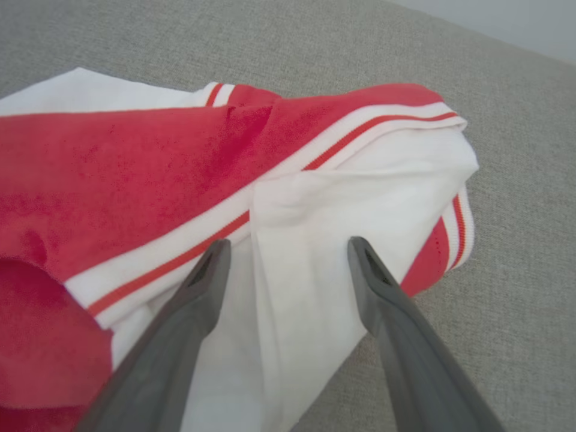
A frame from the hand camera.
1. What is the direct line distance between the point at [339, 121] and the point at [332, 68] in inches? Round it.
3 inches
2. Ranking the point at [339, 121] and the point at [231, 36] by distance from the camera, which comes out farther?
The point at [231, 36]
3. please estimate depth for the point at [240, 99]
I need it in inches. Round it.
6 inches
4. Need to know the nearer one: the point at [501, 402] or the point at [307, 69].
The point at [501, 402]
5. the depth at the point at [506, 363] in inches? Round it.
5 inches
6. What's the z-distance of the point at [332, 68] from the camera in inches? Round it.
7 inches
